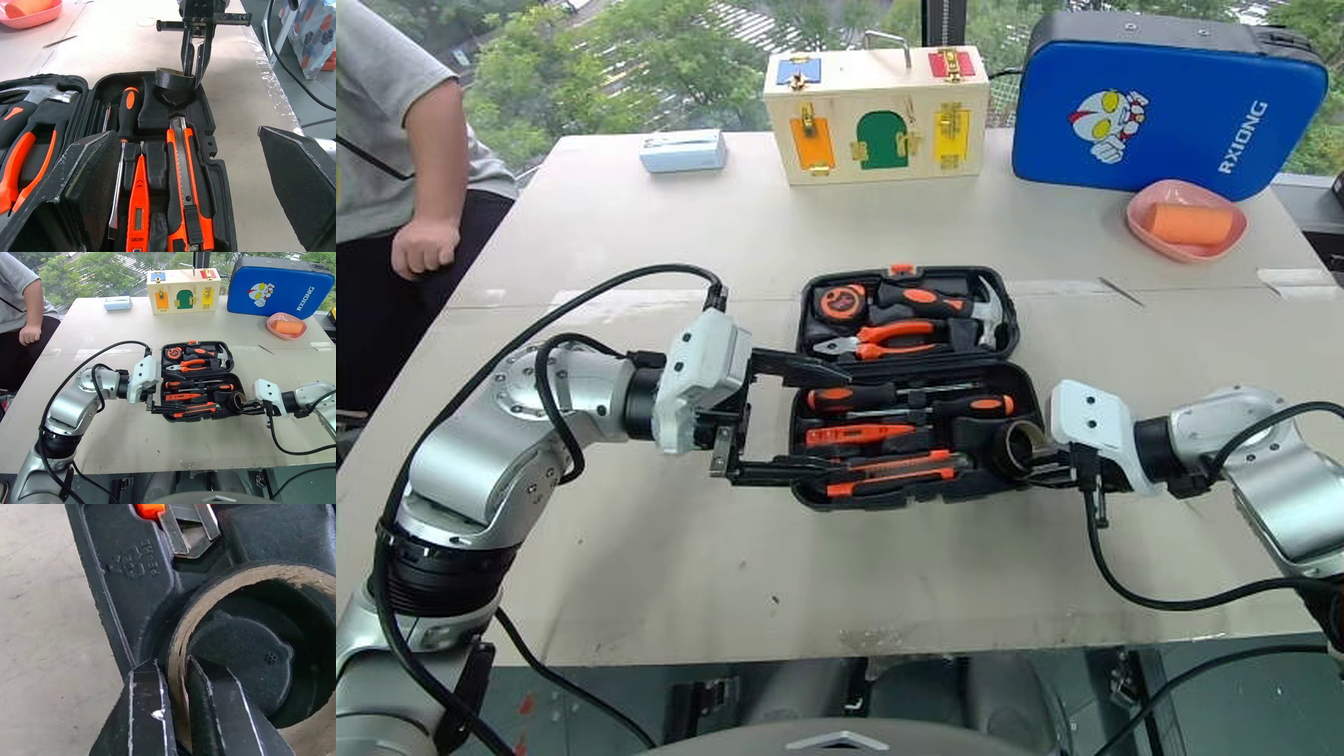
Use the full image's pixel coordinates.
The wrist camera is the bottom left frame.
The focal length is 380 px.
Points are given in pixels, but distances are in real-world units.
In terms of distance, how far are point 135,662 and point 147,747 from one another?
0.047 meters

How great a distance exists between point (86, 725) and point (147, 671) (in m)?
0.045

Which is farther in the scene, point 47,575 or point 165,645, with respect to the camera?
point 47,575

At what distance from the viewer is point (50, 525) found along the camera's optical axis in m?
0.142

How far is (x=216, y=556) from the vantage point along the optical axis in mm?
126

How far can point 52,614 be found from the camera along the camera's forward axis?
5.20 inches

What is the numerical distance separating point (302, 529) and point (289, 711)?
0.058 m

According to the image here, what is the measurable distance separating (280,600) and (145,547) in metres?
0.045

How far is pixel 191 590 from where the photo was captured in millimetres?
119

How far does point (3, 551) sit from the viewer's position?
0.457 feet

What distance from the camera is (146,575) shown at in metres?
0.118

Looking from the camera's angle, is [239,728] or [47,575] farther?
[47,575]

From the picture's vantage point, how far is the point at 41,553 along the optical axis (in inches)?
5.47

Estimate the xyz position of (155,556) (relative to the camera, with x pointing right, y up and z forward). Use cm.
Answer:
(-0.4, 2.3, 12.0)

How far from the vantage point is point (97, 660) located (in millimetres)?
127

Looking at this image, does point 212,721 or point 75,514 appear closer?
point 212,721

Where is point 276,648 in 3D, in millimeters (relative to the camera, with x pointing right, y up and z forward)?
(31, -5, 114)
